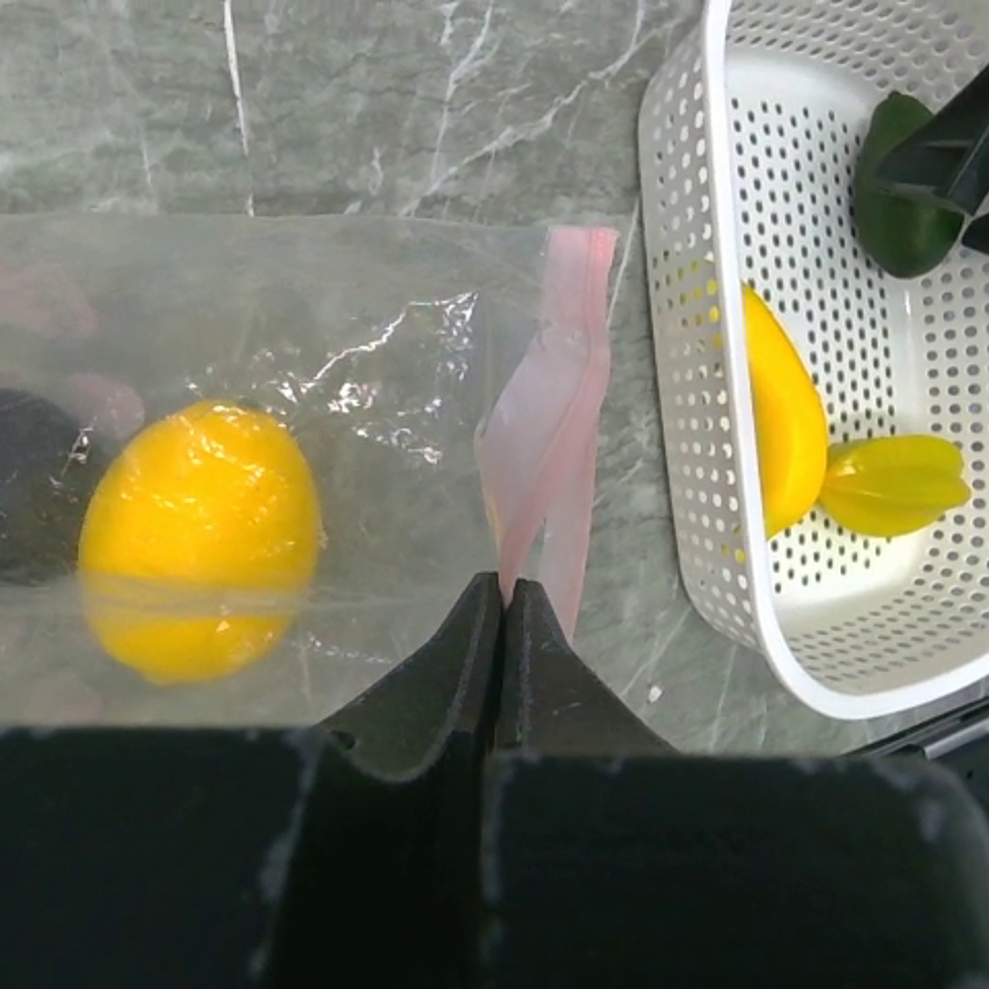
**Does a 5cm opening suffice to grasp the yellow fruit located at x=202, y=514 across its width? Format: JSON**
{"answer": false}

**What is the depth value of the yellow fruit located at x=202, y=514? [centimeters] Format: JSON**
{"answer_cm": 24.0}

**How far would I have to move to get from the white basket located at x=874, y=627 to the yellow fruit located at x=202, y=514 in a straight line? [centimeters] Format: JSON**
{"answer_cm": 36.5}

